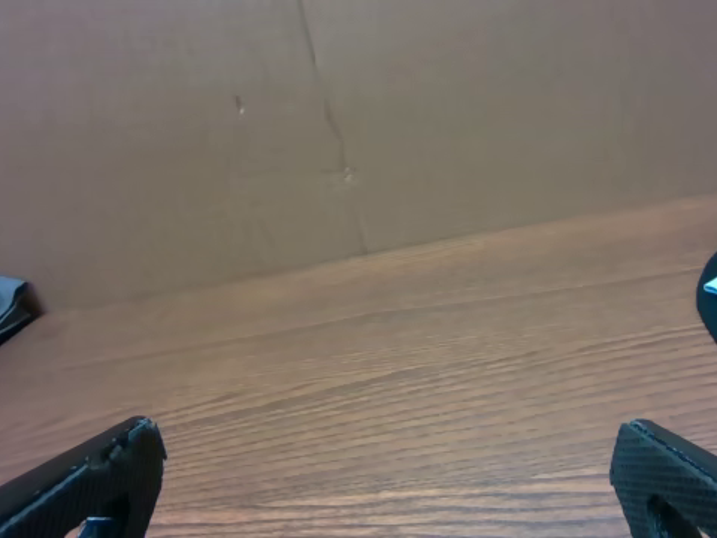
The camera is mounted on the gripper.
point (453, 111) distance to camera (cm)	55
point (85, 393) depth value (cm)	52
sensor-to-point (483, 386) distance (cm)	37
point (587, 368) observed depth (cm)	36
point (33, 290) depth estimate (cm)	73
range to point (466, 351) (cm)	41
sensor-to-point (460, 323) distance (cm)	45
